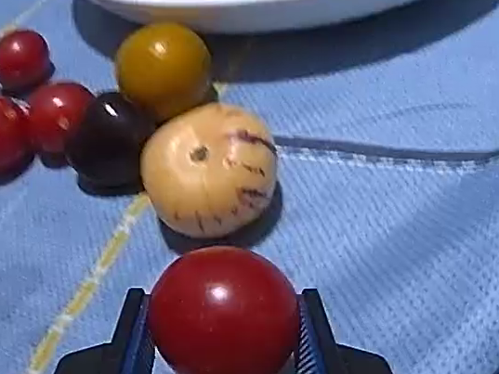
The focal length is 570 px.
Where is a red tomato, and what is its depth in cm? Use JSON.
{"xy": [223, 319], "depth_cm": 10.2}
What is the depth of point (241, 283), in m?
0.106
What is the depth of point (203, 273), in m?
0.107
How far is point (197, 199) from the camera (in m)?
0.160
